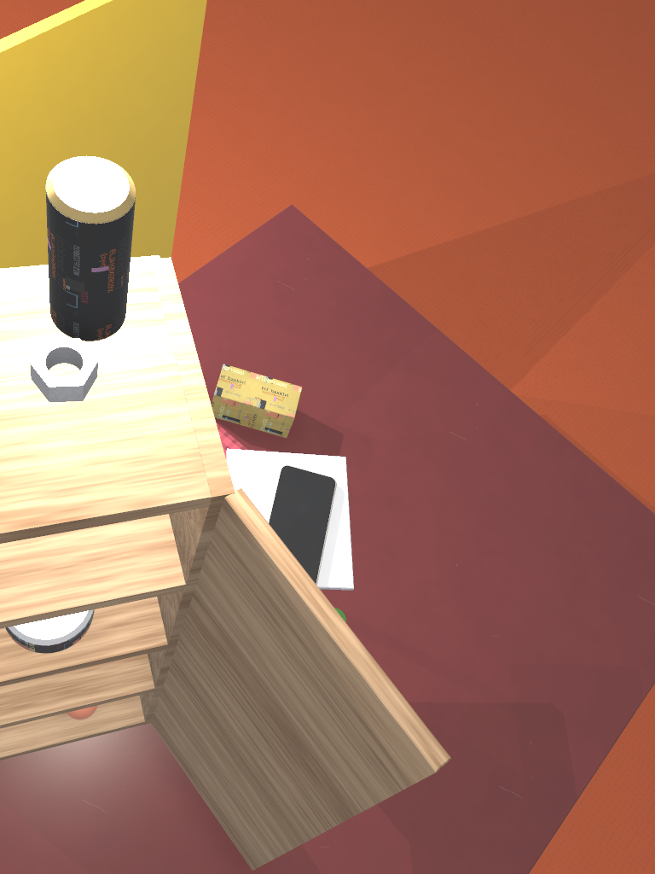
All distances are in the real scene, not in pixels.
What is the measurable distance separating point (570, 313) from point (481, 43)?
1163mm

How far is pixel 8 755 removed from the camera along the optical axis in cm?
117.0

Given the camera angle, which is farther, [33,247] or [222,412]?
[33,247]

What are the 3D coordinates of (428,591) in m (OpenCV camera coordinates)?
(0.152, 0.231, 1.426)

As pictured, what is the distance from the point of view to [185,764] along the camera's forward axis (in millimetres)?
1190

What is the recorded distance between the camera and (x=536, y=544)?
4.949ft

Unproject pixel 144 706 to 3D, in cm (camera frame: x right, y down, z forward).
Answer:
(-23.2, 34.2, 120.4)

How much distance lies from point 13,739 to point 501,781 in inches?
25.70

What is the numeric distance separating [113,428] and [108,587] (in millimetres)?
180

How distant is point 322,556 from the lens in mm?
1172

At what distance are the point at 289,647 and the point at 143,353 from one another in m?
0.236

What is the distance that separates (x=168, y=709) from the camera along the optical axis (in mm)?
1113

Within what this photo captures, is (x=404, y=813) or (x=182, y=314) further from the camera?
(x=404, y=813)

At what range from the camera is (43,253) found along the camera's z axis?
5.686ft

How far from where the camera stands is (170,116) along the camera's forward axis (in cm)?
174.1

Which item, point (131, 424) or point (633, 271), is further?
point (633, 271)

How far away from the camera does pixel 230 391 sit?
143.6 centimetres

